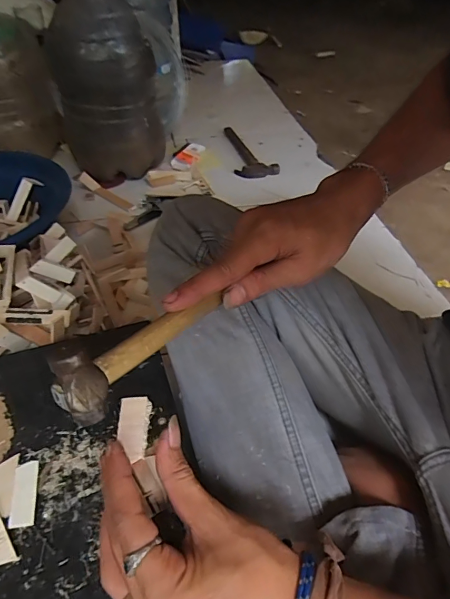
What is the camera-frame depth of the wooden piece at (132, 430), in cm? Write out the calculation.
Opposite edges: (140, 396), (131, 464)
Real size across the line of sight ≈ 4.6 cm
Size in pixels = √((140 − 131)² + (464 − 396)²) = 69 px
Focal length ≈ 420 px
Distance = focal length × real size ÷ size in pixels = 420 × 4.6 ÷ 69 = 28.0 cm
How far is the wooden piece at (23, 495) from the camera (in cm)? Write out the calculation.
Opposite edges: (26, 462), (20, 528)
Real size across the line of sight ≈ 5.6 cm
Size in pixels = √((26 − 20)² + (528 − 462)²) = 66 px
Distance = focal length × real size ÷ size in pixels = 420 × 5.6 ÷ 66 = 35.6 cm
